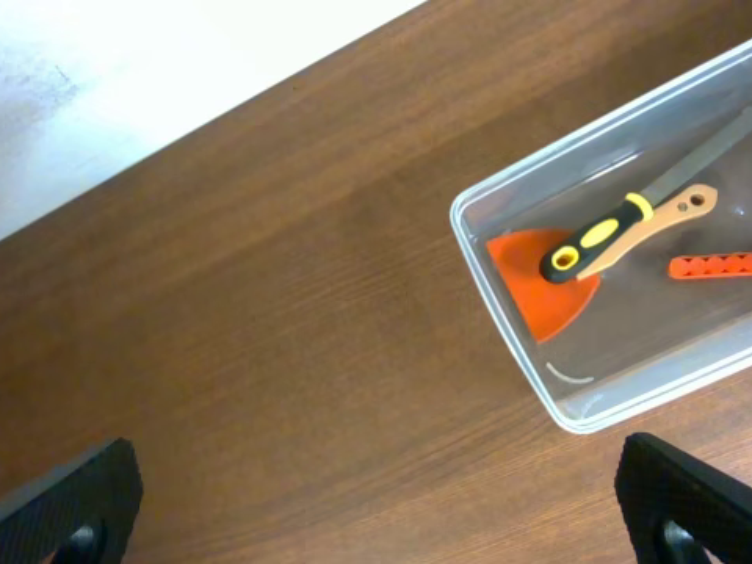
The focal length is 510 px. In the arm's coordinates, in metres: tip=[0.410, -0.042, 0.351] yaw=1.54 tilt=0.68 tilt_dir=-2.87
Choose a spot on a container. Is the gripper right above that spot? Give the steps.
Container: pixel (668, 334)
Spot straight below the gripper: (475, 399)
Offset right in the picture ≈ 0.156 m
Offset up in the picture ≈ 0.054 m
Picture right, in the arm's axes = (cos(yaw), sin(yaw)) = (cos(1.54), sin(1.54)) = (0.031, 1.000)
Picture up, in the arm's axes = (-sin(yaw), cos(yaw)) = (-1.000, 0.031)
Move = offset right * picture right + offset up * picture up = 0.156 * (0.031, 1.000) + 0.054 * (-1.000, 0.031) = (-0.049, 0.158) m
Goal = tip + move = (0.410, -0.042) + (-0.049, 0.158) = (0.361, 0.116) m
Length of the move = sqrt((-0.049)^2 + 0.158^2) = 0.165 m
Lined up (within 0.02 m)? 0.165 >= 0.02, so no
